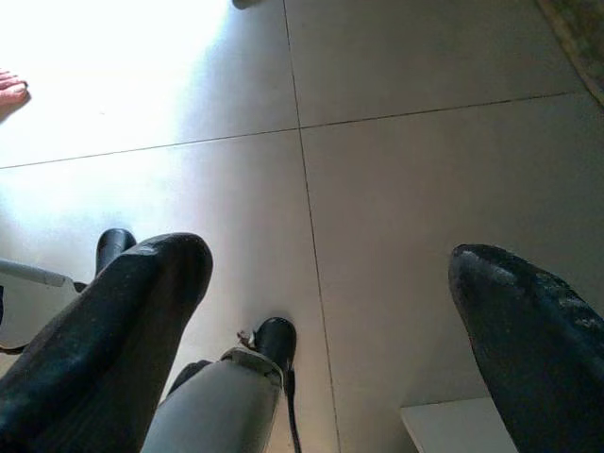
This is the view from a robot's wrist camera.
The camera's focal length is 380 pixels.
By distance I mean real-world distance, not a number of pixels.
Measured point to point, the point at column 310, row 382 and the point at column 478, row 257 are 62.2 centimetres apart.
Measured from the camera, the point at column 478, row 257 is 8.9 centimetres away.
The point at column 279, row 232 appears at a camera distance of 66.5 centimetres.
The scene depth at the point at column 145, row 275 is 6.9 centimetres.
Taking depth into account, the point at column 145, row 275 and the point at column 279, row 232 are 59.6 centimetres apart.
The range from the camera to the point at column 310, row 382 is 65.1 centimetres.
The camera sees the point at column 273, row 198 at a depth of 66.9 centimetres.
From the lens, the point at column 360, row 102 is about 66.3 centimetres away.
